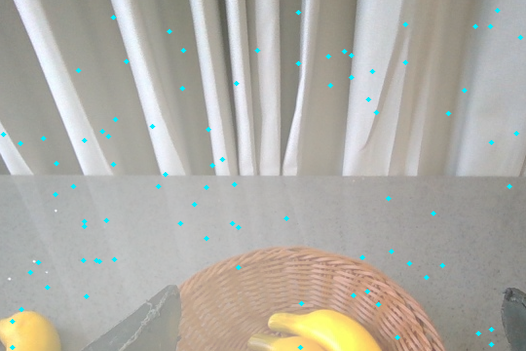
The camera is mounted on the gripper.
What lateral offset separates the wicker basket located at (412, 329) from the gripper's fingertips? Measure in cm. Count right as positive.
7.3
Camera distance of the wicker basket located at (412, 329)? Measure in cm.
30.9
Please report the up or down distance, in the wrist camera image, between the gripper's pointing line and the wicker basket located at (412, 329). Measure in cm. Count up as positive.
-16.7
